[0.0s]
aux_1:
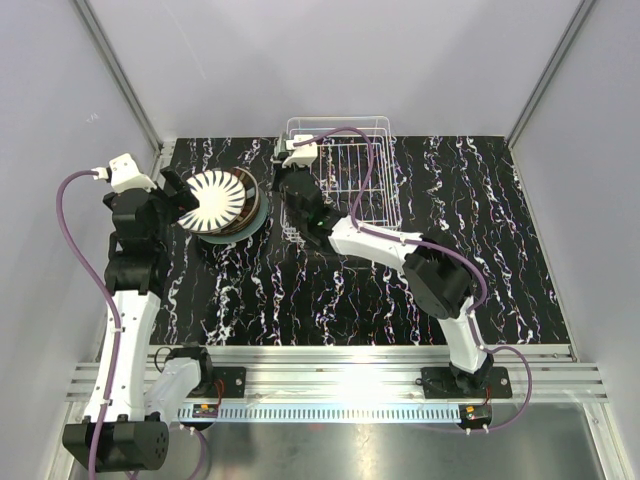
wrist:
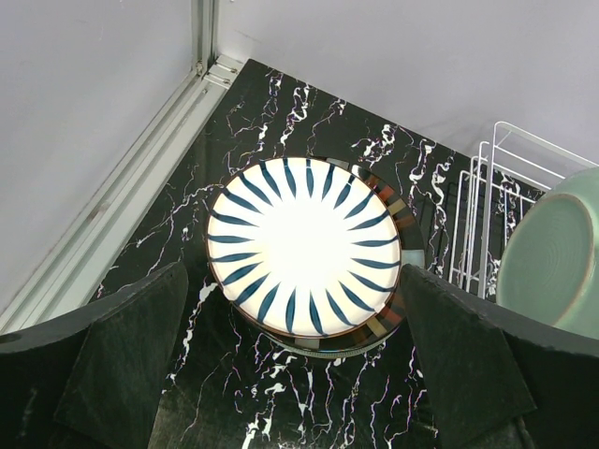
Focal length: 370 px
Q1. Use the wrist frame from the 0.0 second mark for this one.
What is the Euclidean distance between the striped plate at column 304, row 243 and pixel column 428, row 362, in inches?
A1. 10.4 inches.

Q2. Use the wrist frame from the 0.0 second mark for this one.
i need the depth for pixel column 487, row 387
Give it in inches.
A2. 3.3 inches.

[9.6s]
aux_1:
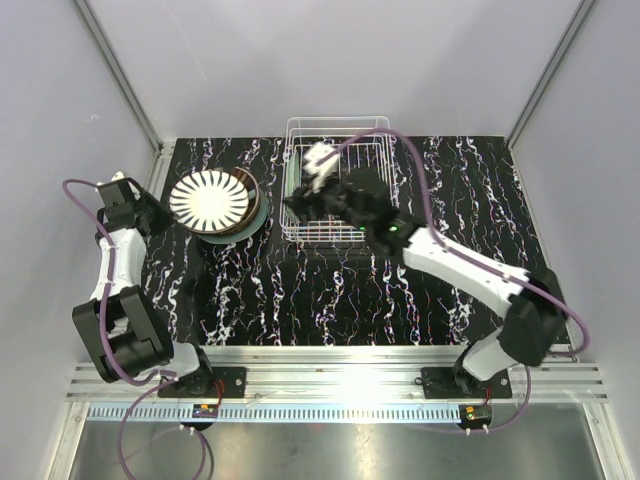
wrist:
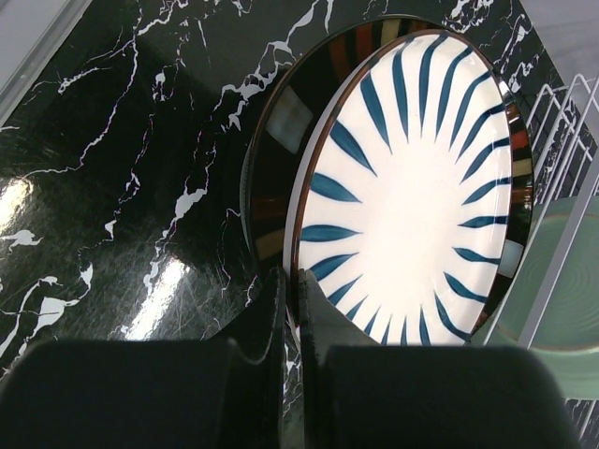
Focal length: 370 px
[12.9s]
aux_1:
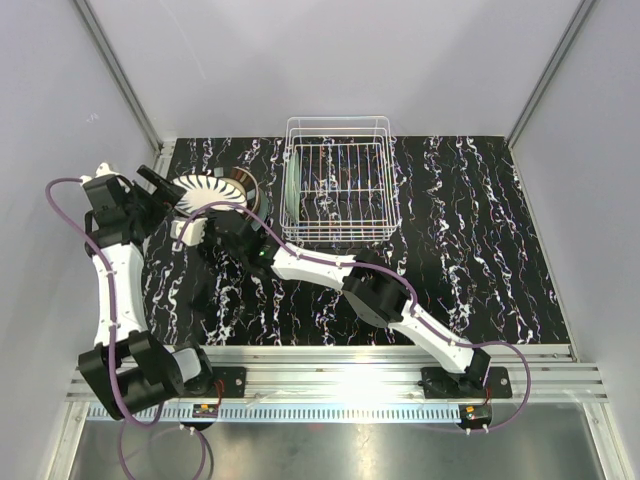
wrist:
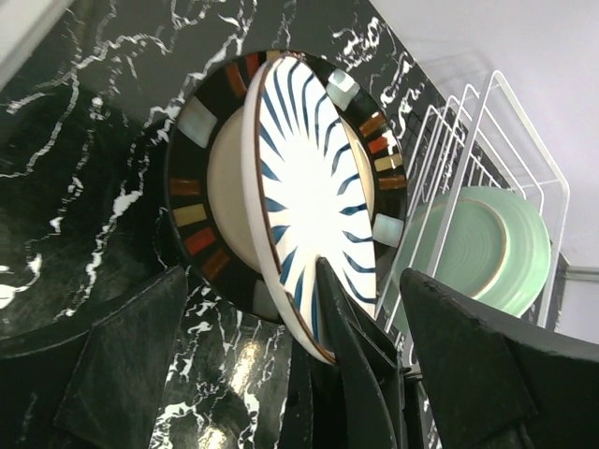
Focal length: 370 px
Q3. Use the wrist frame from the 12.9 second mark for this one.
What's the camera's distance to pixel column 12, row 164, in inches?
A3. 10.5 inches.

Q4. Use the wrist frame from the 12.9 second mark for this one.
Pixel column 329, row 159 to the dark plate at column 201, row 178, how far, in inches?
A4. 3.8 inches.

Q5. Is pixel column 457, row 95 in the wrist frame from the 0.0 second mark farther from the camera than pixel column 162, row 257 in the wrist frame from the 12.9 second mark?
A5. Yes.

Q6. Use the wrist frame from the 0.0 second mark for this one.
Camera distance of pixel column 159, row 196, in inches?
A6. 18.6 inches.

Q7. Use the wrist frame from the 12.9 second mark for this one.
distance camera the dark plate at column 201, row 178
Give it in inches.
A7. 10.3 inches.

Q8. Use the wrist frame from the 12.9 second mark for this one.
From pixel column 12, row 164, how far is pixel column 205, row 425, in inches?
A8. 11.1 inches.

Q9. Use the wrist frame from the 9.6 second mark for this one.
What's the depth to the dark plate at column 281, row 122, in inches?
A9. 6.2 inches.

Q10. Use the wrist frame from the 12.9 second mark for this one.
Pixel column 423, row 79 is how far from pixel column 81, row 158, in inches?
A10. 19.5 inches.

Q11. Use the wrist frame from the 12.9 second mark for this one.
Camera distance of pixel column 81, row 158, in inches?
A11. 11.5 inches.

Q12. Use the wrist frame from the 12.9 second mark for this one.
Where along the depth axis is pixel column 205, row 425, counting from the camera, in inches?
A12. 13.9 inches.

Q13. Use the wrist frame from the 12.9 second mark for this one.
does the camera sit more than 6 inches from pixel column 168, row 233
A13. Yes.

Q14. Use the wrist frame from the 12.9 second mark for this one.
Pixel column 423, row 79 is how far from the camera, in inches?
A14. 22.4 inches.

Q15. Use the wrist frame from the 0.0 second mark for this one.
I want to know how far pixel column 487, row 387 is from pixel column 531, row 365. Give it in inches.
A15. 0.7 inches.

